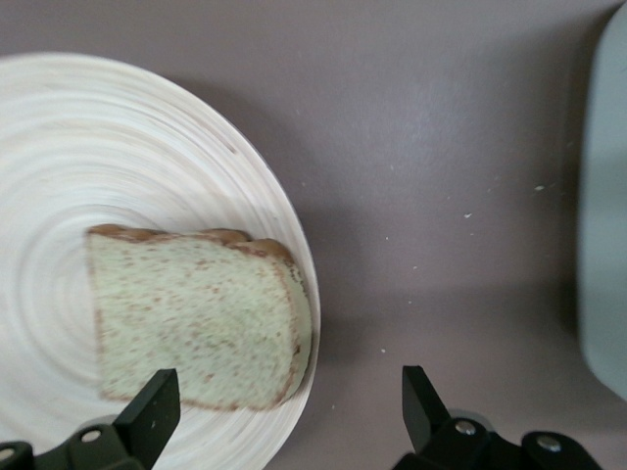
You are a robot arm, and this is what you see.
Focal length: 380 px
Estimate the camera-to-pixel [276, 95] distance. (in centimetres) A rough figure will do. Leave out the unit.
25
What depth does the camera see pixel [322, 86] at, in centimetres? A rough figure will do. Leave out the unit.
24
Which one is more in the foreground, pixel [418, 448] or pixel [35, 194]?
pixel [418, 448]
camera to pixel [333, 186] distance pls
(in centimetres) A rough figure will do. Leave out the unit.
25
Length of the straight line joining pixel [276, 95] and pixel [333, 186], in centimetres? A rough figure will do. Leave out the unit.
7
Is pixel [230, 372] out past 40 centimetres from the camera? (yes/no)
No.
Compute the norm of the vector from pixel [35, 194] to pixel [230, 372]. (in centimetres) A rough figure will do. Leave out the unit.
17
